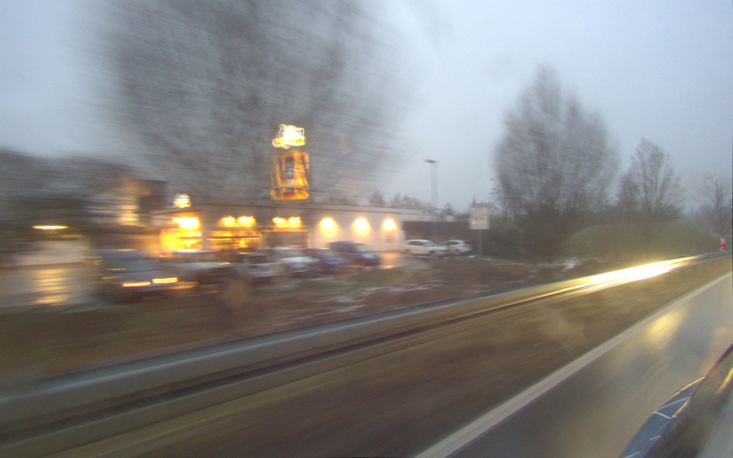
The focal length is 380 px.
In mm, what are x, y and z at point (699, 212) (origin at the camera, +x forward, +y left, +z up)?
(17082, -15232, 552)

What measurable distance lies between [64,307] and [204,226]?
1117 centimetres

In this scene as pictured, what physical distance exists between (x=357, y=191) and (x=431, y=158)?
84.2 feet

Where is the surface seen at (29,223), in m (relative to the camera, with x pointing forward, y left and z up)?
(10.80, 9.45, 0.04)

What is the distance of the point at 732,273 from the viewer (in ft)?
43.8

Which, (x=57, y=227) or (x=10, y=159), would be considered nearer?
(x=10, y=159)

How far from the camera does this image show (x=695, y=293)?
908 centimetres

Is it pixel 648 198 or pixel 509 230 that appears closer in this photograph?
pixel 648 198

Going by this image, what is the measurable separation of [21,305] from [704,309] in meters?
19.5

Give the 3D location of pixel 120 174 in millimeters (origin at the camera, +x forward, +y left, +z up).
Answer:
(5155, 3280, 657)

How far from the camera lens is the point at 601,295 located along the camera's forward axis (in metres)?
8.61

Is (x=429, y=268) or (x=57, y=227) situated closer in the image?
(x=57, y=227)

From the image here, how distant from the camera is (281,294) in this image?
16.2m

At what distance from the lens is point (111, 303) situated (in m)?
13.5

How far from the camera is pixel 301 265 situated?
21059 millimetres

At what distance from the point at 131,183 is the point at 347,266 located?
18650mm

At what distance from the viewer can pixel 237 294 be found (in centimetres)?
1624

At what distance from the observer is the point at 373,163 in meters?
7.33

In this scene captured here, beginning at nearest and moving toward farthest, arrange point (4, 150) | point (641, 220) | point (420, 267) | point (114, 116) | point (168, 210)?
point (114, 116) → point (168, 210) → point (4, 150) → point (641, 220) → point (420, 267)

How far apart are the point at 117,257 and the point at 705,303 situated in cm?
1495

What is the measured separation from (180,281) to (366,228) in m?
37.4

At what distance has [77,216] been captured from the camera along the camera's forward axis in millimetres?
12101

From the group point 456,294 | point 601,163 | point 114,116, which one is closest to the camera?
point 114,116
